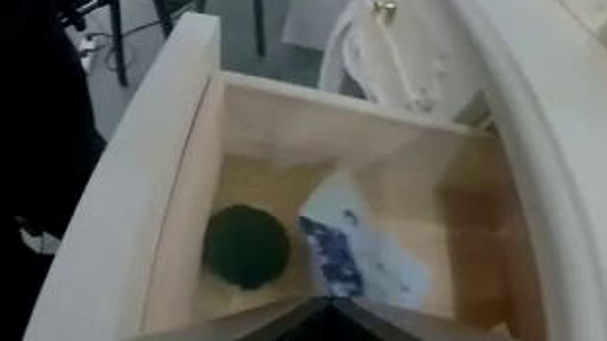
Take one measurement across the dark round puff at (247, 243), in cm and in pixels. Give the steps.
True span ≈ 5.3 cm
Edge pixels: (247, 205), (247, 289)
Span in pixels = 289 - 205 = 84 px
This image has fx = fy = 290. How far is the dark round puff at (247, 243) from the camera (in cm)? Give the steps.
Depth = focal length · true span / span in pixels = 290 · 5.3 / 84 = 18.3 cm
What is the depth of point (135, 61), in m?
1.01
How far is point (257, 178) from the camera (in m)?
0.21
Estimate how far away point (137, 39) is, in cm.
105.8
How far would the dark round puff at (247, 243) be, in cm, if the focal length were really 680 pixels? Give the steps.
Depth = focal length · true span / span in pixels = 680 · 5.3 / 84 = 42.9 cm
